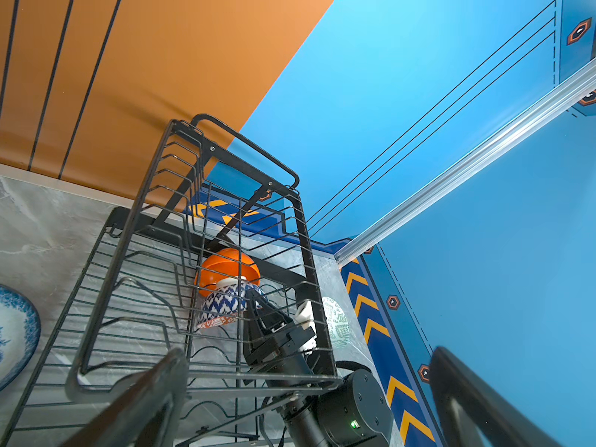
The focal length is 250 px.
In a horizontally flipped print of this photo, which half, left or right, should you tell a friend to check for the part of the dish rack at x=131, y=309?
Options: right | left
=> right
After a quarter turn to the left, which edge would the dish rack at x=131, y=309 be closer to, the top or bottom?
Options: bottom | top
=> bottom
